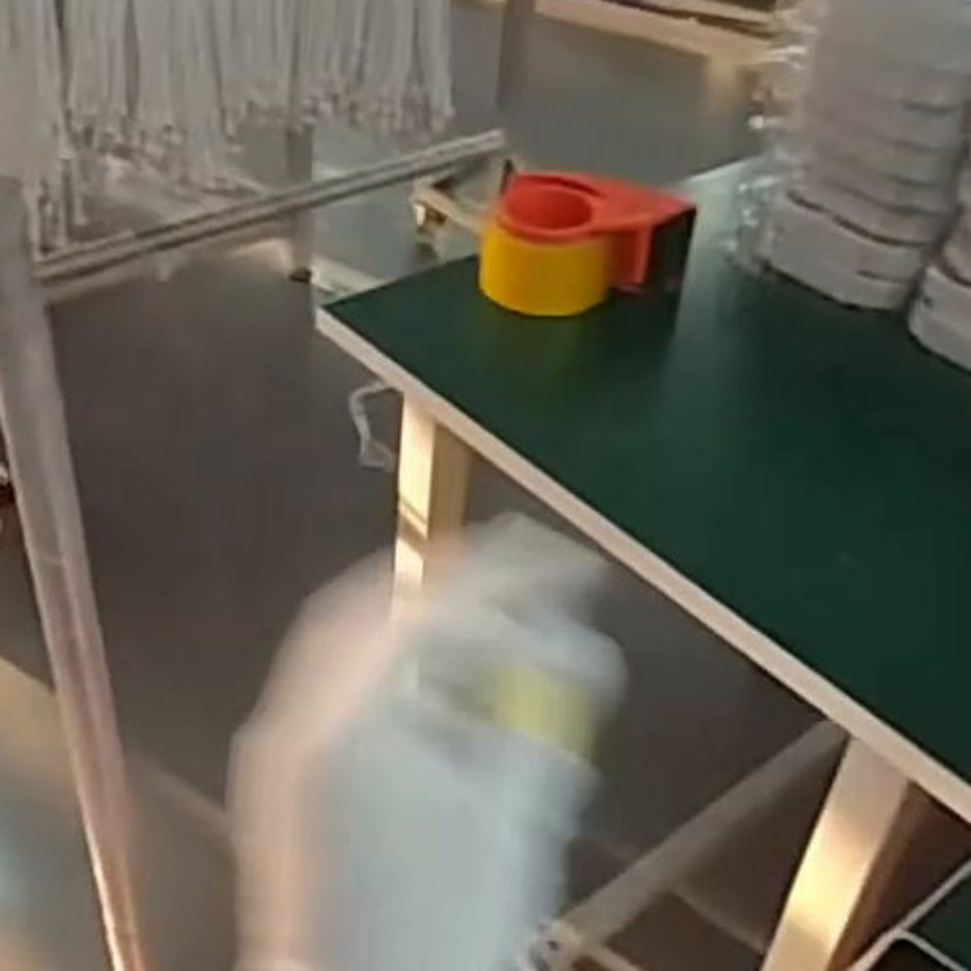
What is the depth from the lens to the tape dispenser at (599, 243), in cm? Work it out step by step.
Opposite edges: (485, 219), (693, 219)
True span parallel to the image plane ≈ 16.7 cm
Apparent span = 693 - 485 = 208 px
Focal length ≈ 1240 px
Depth = focal length · true span / apparent span = 1240 · 16.7 / 208 = 99.6 cm
